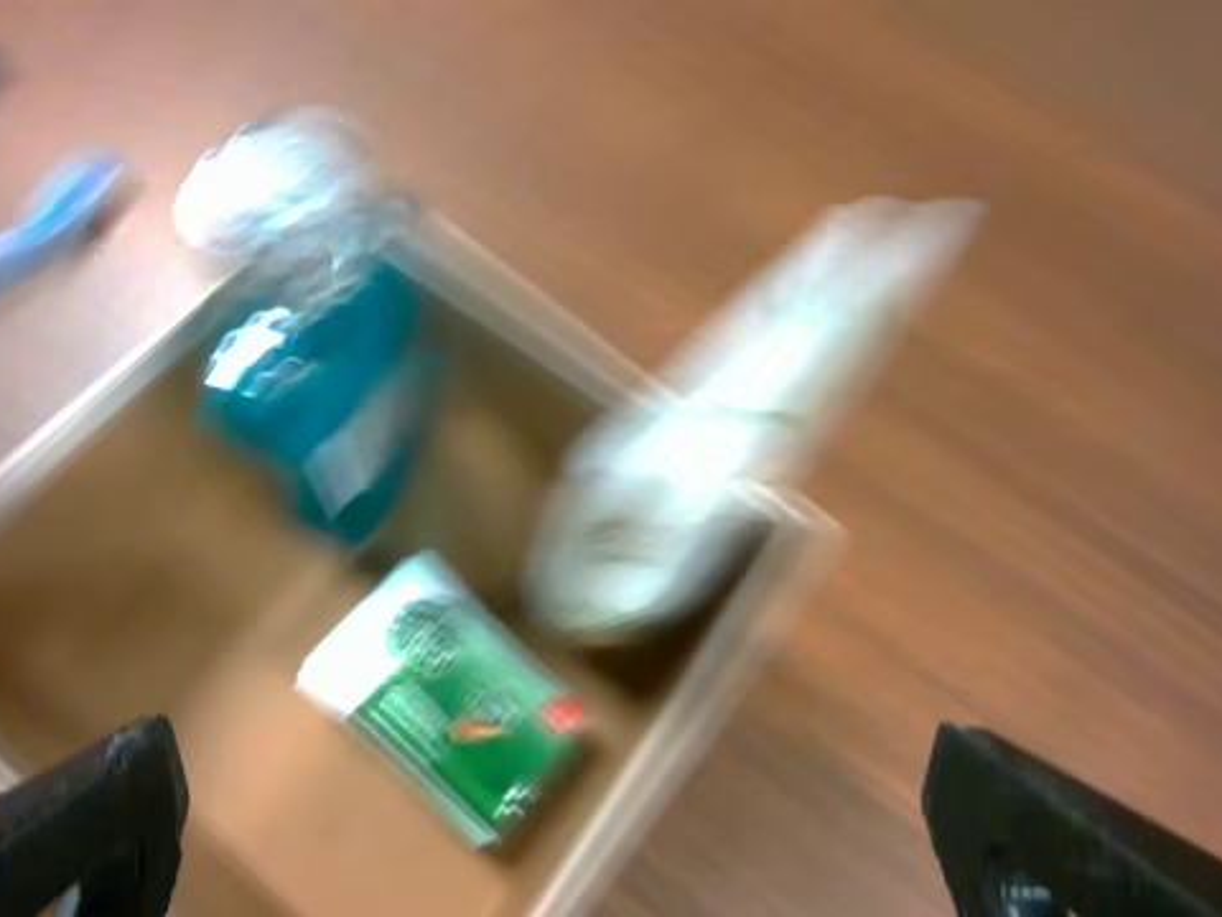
The breadth of the small green box is about 6 cm.
Judging from the image, the small green box is about 9 cm long.
From the lens, the small green box is about 29 cm away.
